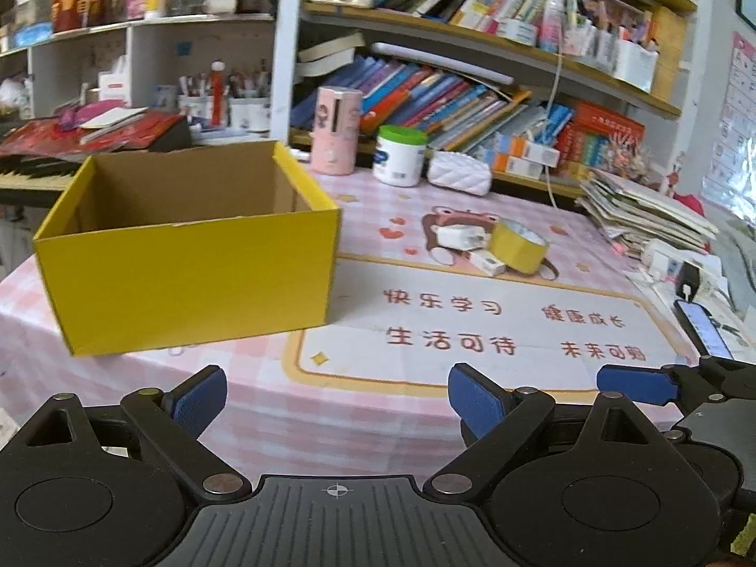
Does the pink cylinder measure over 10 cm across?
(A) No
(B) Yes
A
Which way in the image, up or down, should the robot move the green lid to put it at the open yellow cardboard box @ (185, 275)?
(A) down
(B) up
A
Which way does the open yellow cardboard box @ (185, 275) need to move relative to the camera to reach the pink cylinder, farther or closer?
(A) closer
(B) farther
B
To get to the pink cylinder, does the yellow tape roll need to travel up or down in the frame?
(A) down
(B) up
B
